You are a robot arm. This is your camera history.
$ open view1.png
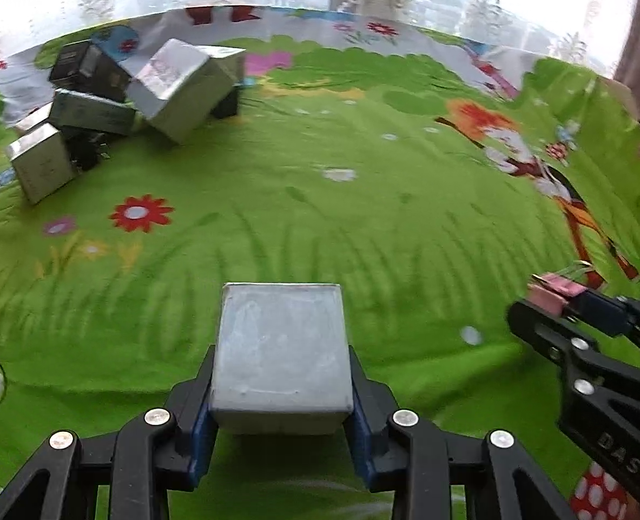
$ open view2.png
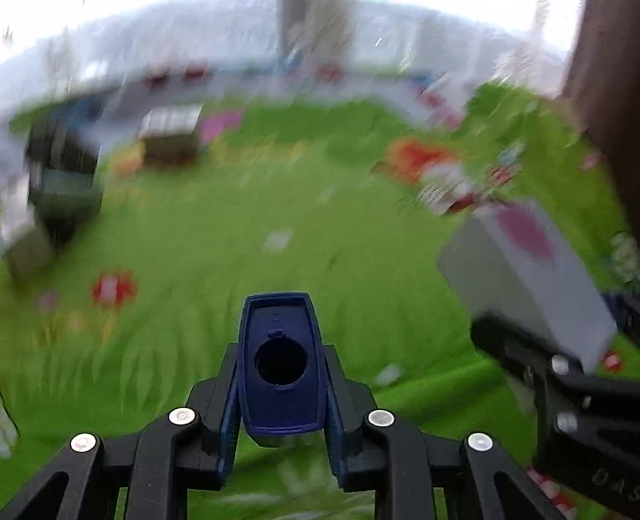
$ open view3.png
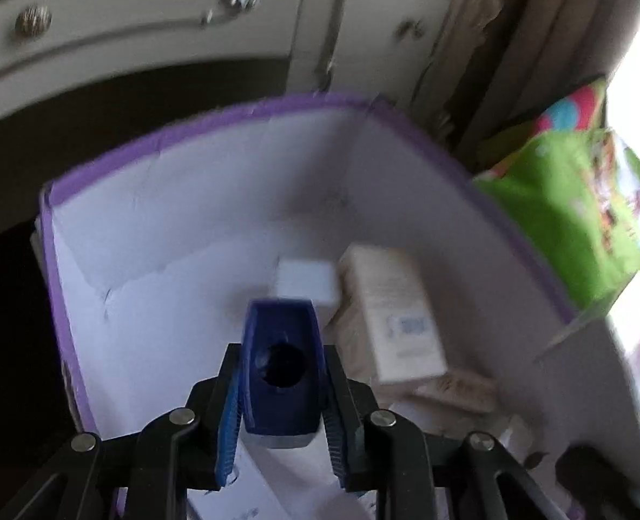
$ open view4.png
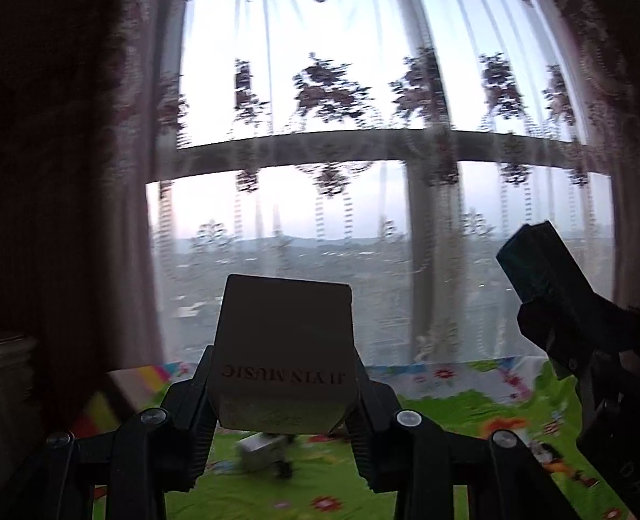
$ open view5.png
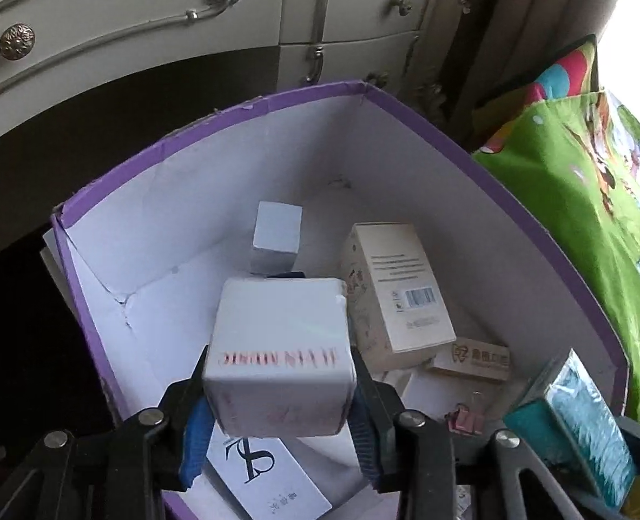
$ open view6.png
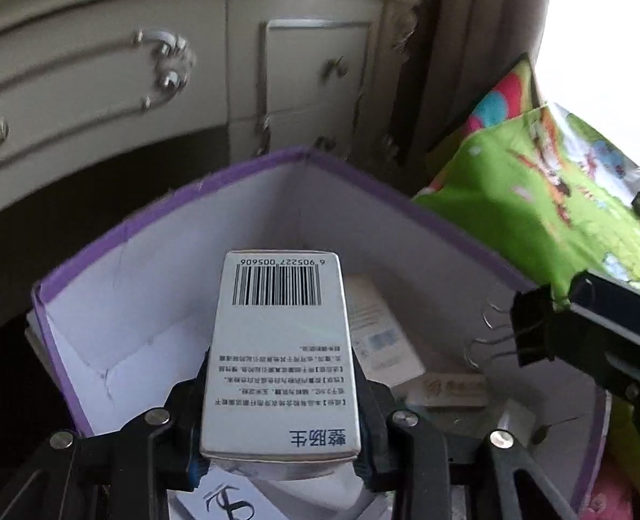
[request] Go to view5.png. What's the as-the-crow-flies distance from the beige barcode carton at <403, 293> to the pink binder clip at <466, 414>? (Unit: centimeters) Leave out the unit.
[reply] 11
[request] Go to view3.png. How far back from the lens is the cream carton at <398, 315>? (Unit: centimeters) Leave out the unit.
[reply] 21
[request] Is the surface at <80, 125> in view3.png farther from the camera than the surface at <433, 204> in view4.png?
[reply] no
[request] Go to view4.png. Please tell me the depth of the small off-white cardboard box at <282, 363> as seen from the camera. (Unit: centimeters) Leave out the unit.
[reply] 9
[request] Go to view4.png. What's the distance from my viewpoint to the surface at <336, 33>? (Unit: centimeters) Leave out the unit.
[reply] 71
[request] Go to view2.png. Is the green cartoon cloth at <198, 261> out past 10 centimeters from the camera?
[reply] yes
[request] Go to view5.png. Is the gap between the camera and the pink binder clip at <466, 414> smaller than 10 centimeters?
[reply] no
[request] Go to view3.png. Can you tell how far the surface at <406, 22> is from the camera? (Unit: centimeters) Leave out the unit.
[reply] 31
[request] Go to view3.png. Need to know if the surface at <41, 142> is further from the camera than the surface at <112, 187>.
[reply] yes
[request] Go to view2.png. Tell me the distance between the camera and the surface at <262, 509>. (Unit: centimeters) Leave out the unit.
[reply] 12
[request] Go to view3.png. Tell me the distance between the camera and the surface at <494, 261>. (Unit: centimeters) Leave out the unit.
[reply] 22
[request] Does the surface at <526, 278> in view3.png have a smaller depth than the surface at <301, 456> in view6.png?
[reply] no
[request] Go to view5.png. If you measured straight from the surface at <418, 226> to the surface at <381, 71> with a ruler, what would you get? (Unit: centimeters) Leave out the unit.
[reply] 25
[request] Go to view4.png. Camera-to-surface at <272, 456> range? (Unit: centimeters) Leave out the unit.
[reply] 45
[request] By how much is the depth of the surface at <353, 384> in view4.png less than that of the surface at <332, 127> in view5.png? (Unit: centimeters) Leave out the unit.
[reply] 18
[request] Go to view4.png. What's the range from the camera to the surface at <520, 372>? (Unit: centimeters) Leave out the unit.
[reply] 64
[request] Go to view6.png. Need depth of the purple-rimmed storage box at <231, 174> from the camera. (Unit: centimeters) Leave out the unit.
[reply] 25
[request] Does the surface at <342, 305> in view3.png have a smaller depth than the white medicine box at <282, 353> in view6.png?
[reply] no
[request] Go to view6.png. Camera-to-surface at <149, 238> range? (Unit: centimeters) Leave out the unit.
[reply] 21
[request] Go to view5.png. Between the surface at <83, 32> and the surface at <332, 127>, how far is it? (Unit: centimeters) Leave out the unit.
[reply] 23
